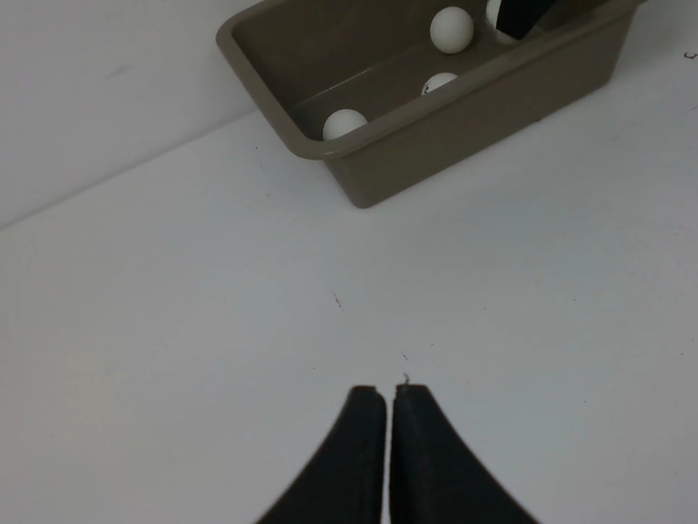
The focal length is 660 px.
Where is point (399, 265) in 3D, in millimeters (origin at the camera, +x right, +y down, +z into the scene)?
(36, 2, 466)

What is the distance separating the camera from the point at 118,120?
0.587m

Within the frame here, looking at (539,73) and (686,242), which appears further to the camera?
(539,73)

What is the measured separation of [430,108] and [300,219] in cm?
14.4

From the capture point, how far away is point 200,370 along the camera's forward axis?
44.9cm

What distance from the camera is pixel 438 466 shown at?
8.6 centimetres

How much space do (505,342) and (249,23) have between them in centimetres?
34.4

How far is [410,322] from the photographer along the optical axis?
43.2 cm

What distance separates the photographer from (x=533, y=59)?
45.4cm

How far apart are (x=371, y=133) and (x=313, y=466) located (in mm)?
359

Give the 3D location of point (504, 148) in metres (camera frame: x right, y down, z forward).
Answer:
(0.124, -0.091, 0.519)

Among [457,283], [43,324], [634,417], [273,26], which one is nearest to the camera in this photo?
[634,417]

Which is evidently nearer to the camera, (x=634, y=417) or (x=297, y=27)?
(x=634, y=417)

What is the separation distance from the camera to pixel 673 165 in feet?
1.528

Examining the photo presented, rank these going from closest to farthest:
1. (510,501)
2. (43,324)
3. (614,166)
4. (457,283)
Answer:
(510,501) < (457,283) < (614,166) < (43,324)

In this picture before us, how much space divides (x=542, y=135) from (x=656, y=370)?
22.0cm

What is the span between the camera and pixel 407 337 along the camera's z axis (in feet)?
1.394

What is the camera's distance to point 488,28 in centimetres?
62.1

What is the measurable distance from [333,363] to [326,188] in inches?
6.67

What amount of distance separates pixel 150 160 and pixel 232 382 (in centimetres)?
27.5

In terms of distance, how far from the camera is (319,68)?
1.989 ft

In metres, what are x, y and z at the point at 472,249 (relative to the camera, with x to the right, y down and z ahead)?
(0.087, -0.009, 0.460)

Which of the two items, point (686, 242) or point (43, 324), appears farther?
point (43, 324)
